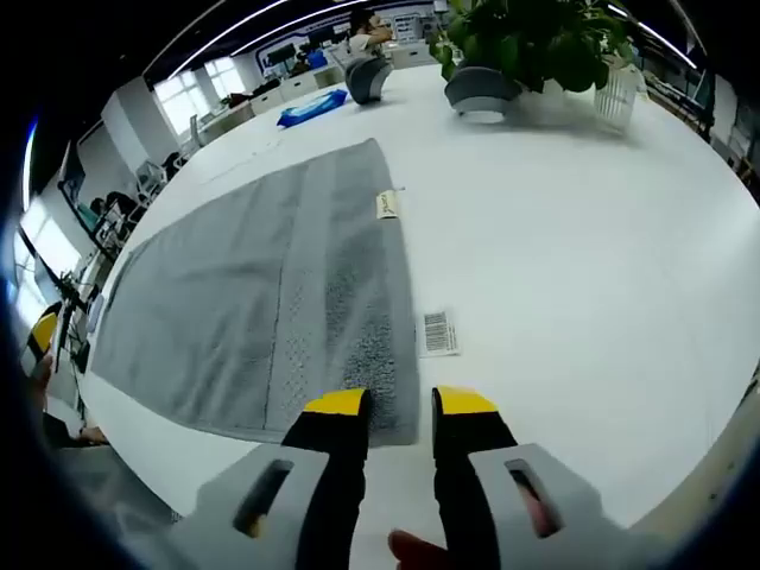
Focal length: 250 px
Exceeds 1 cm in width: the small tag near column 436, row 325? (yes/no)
Yes.
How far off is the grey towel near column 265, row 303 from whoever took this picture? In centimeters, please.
Roughly 18.3 cm.
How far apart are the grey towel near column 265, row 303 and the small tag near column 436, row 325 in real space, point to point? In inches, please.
Roughly 5.3 in.
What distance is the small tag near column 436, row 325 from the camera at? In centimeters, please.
Roughly 14.7 cm.
